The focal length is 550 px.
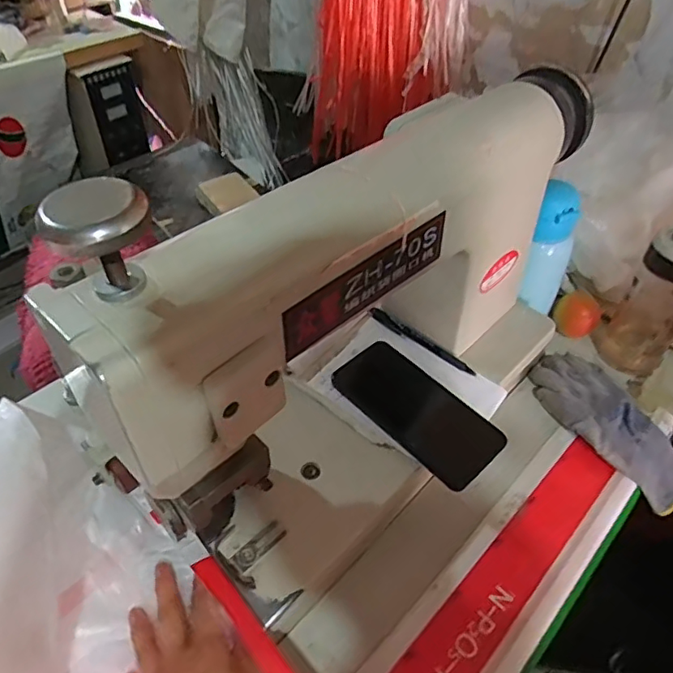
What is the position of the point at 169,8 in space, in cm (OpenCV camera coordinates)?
(-41.6, -81.8, 137.8)

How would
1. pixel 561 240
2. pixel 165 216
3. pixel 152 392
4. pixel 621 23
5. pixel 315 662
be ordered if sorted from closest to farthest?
pixel 152 392 < pixel 315 662 < pixel 561 240 < pixel 621 23 < pixel 165 216

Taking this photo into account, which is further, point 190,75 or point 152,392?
point 190,75

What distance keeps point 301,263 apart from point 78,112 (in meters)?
1.436

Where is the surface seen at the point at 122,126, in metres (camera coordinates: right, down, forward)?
(-0.592, -0.581, 1.532)

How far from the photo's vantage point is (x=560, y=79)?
1.762 feet

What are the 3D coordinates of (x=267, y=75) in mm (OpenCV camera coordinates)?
(-166, -632, 1336)

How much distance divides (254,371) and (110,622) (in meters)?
0.247

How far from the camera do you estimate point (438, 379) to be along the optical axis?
1.829 ft

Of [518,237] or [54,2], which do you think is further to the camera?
[54,2]

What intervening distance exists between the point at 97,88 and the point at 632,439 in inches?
57.84

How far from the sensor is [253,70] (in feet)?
4.472

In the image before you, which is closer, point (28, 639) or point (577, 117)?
point (28, 639)

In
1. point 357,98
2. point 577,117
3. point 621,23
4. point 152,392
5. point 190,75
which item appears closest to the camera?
point 152,392

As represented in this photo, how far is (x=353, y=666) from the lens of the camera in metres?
0.433

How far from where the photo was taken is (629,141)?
0.752 meters

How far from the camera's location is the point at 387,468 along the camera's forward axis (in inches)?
19.60

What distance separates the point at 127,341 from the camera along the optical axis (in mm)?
277

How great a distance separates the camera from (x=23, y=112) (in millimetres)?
1370

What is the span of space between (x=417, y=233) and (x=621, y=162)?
479 millimetres

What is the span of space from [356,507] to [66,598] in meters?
0.239

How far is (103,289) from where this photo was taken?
0.296 m

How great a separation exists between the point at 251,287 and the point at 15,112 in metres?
1.385
